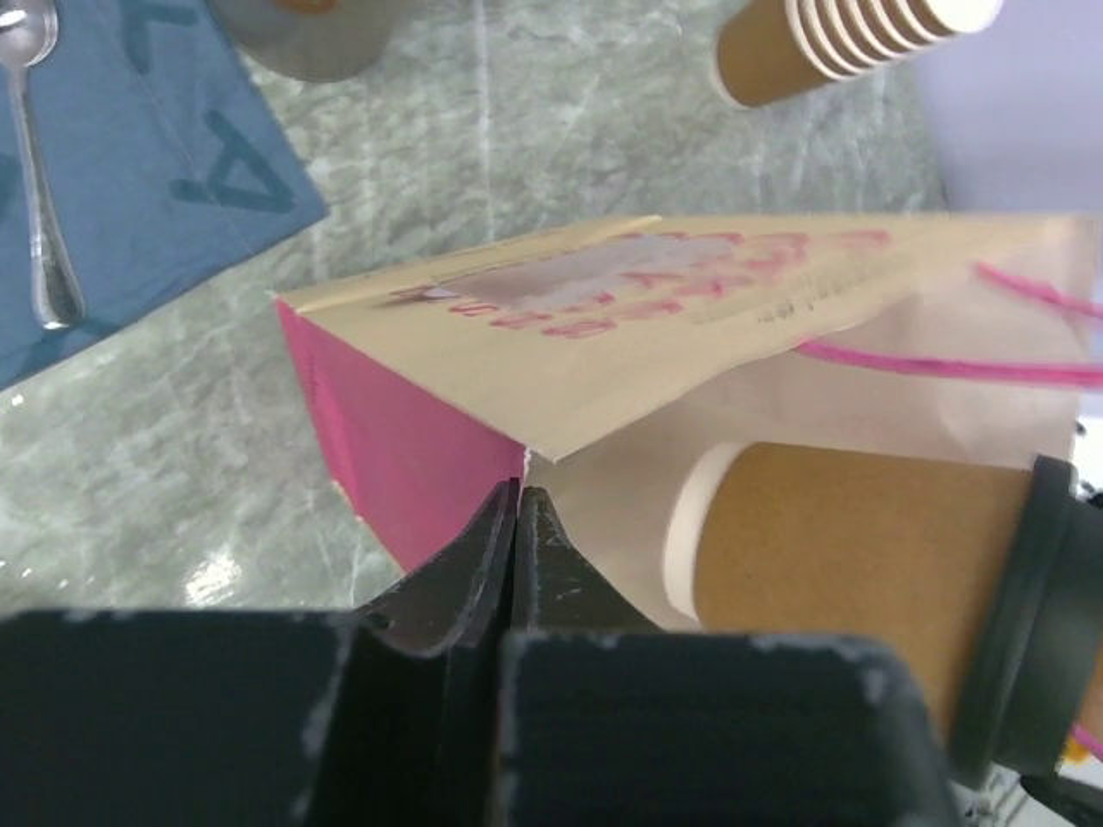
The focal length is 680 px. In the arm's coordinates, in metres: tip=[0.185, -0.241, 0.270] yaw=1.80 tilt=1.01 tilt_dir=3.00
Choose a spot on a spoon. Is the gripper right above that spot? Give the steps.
Spoon: at (47, 254)
Spot straight below the gripper: (306, 459)
Gap right in the picture ≈ -0.119 m
Gap up in the picture ≈ 0.096 m
Picture right, in the arm's axes = (cos(yaw), sin(yaw)) = (cos(1.80), sin(1.80)) = (-0.227, 0.974)
Picture up, in the arm's axes = (-sin(yaw), cos(yaw)) = (-0.974, -0.227)
Move = gap right × picture right + gap up × picture up = -0.119 × (-0.227, 0.974) + 0.096 × (-0.974, -0.227) = (-0.066, -0.138) m
Goal = tip + move = (0.185, -0.241) + (-0.066, -0.138) = (0.119, -0.379) m
Length of the move = √((-0.066)² + (-0.138)²) = 0.153 m
Lined up (within 0.02 m)? 0.153 ≥ 0.02, so no
